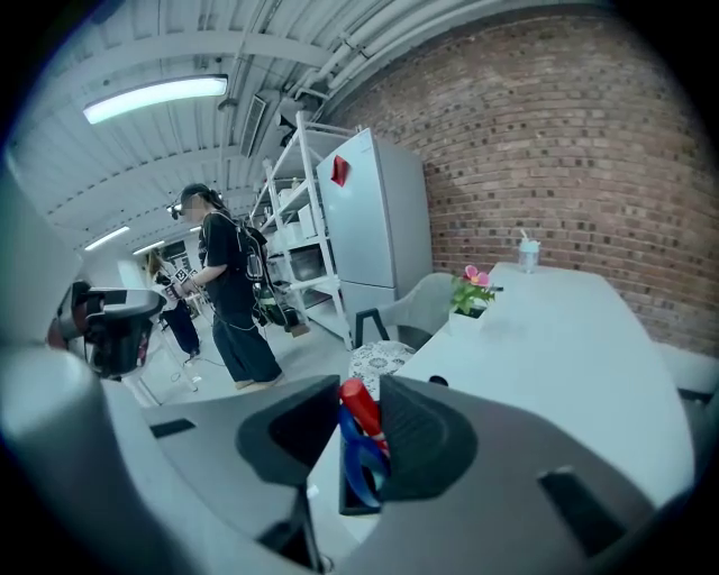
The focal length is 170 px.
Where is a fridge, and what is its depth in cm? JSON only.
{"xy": [375, 215], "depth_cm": 83.7}
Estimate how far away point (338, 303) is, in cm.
137.2
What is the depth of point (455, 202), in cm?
102.5
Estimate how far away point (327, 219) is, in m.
1.145
